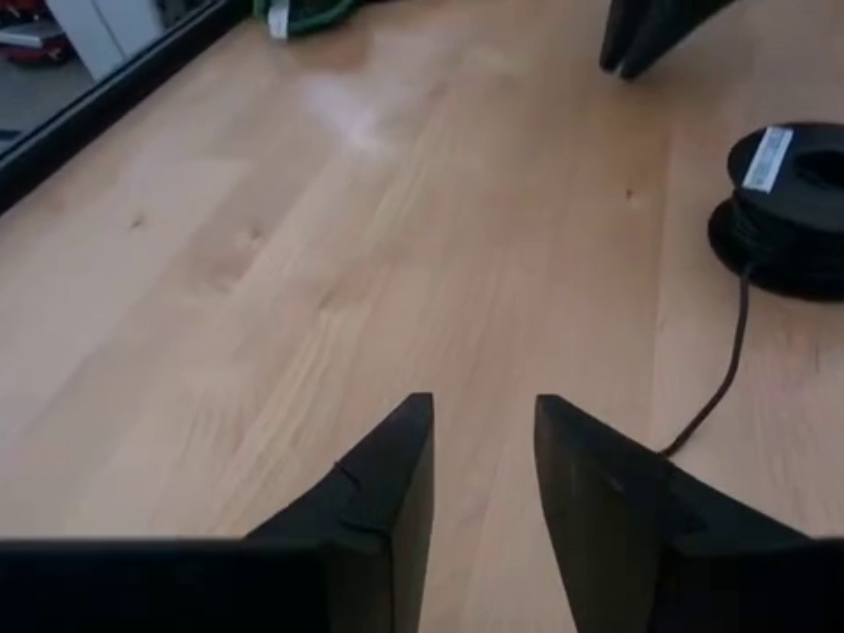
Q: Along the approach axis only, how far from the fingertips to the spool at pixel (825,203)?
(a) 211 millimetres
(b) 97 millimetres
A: b
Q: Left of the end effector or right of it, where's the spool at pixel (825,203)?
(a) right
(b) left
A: a
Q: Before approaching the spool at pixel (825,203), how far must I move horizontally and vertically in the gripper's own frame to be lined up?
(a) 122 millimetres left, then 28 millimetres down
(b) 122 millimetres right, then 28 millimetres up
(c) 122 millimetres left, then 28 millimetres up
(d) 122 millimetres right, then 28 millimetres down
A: b
